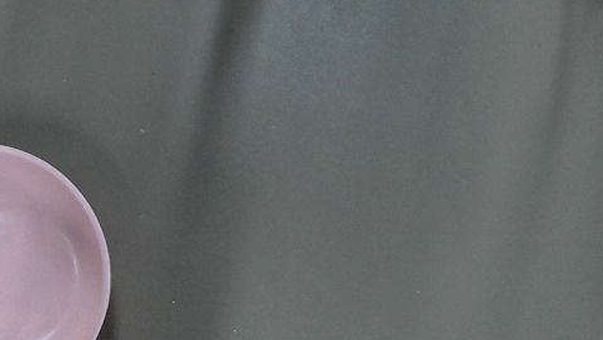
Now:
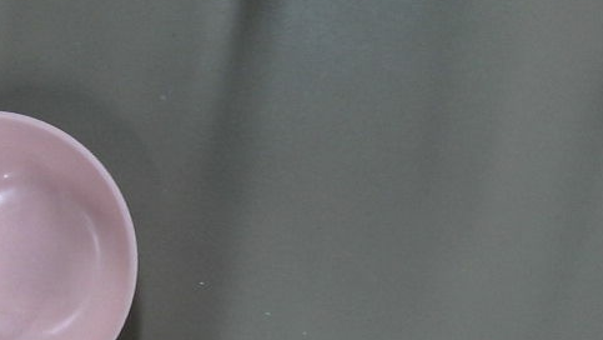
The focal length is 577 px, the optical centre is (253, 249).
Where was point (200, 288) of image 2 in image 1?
[172, 307]
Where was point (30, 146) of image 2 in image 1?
[16, 175]
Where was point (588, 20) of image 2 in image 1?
[533, 64]
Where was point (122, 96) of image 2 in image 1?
[103, 129]
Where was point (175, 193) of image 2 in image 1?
[150, 218]
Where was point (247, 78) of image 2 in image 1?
[219, 113]
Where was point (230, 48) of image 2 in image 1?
[203, 85]
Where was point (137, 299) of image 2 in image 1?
[114, 317]
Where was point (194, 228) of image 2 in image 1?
[167, 251]
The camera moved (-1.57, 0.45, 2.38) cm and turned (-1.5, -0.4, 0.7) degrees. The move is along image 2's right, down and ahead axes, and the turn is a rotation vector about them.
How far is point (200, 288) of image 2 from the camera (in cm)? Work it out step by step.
Same point in image 1: (172, 307)
Lens distortion: small
Corrected for the turn = (172, 307) rotated by (1.5, 0.4, -0.7) degrees = (177, 293)
Parallax in x = 177 − 200 = -23 px
Pixels from centre = 177 − 253 = -76 px
Depth = (focal length × move right − pixels from centre × move ahead) / parallax = (577 × (-1.57) − (-76) × 2.38) / (-23) = (-905.89 − (-180.88)) / (-23) = -725.01 / (-23) = 31.5 cm
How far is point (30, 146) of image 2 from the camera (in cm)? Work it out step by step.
Same point in image 1: (16, 175)
Lens distortion: small
Corrected for the turn = (16, 175) rotated by (1.5, 0.4, -0.7) degrees = (19, 163)
Parallax in y = 163 − 146 = 17 px
Pixels from centre = 163 − 249 = -86 px
Depth = (focal length × move down − pixels from centre × move ahead) / parallax = (577 × 0.45 − (-86) × 2.38) / 17 = (259.65 − (-204.68)) / 17 = 464.33 / 17 = 27.3 cm
